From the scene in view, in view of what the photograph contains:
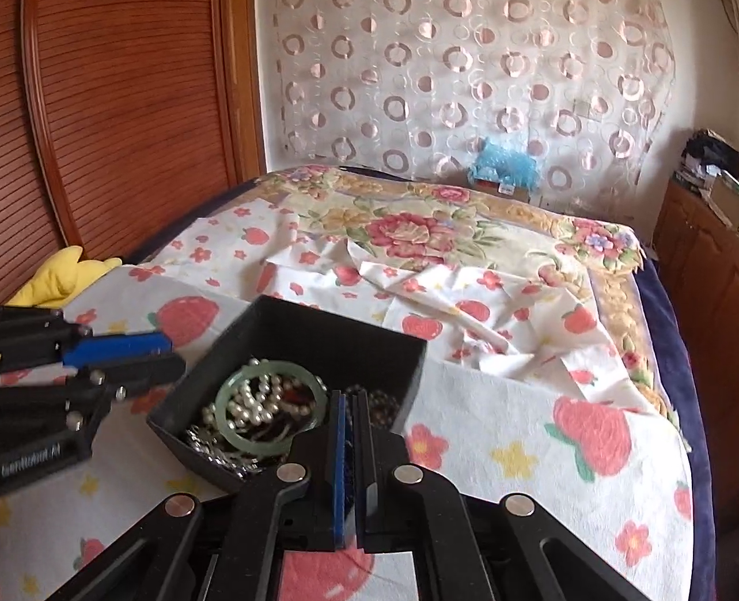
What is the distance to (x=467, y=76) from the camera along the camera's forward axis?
1546 mm

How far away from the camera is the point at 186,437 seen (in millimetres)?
193

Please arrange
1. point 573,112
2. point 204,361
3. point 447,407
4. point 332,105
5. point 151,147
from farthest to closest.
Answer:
point 332,105 → point 573,112 → point 151,147 → point 447,407 → point 204,361

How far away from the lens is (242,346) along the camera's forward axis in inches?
9.47

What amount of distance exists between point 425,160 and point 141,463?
2001 mm

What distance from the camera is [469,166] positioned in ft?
6.079

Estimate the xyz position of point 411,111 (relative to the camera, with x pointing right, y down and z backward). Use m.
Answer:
(0.243, -1.043, -1.757)

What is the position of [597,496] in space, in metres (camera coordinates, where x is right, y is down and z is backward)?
(0.159, 0.131, -0.179)

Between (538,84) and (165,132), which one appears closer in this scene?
(165,132)

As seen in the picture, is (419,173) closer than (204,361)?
No

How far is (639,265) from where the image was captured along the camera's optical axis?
0.907m

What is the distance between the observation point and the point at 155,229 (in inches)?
37.75

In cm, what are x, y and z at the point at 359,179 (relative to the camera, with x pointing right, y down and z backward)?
(-3.6, -47.1, -132.8)

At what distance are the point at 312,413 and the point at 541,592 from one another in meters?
0.188

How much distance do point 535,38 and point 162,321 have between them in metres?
1.966

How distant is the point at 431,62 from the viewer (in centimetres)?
155.1

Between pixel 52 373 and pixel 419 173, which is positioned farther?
pixel 419 173

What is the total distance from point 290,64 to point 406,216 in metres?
1.441

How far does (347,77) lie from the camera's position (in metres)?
1.740

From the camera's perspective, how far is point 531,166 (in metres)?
1.655

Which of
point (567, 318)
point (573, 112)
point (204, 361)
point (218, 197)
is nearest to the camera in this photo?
point (204, 361)

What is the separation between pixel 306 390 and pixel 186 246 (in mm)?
743

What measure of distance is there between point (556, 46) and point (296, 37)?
1.446 meters
